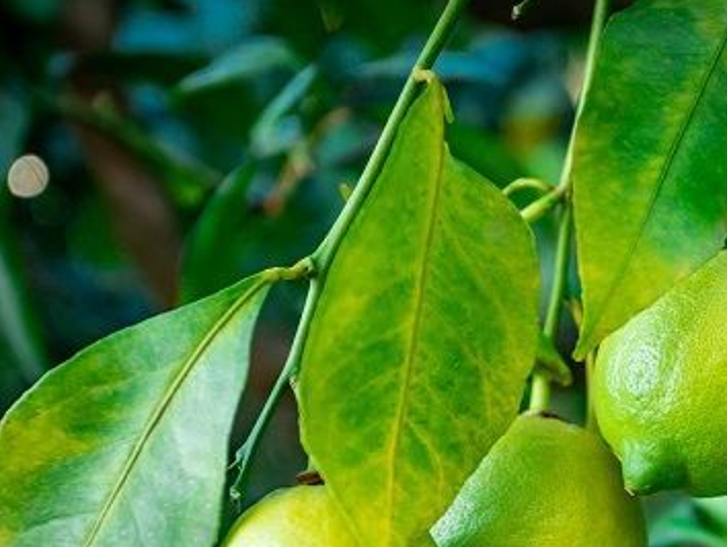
How far does the lemon stem seen at [553, 311] lie from the point of view of this shot? Use a full sentence.
=> The camera is separated from the lemon stem seen at [553, 311] by 19.9 in.
If you measured straight from the leaf seen at [415, 344] to the leaf midrib seen at [118, 492] with a ruler, what would you get? Use a full sentence.
=> Measured point to point, the leaf seen at [415, 344] and the leaf midrib seen at [118, 492] are 3.3 in apart.
Give me the depth of the leaf midrib seen at [118, 492]. Use a full sentence.
=> The leaf midrib seen at [118, 492] sits 17.6 in from the camera.
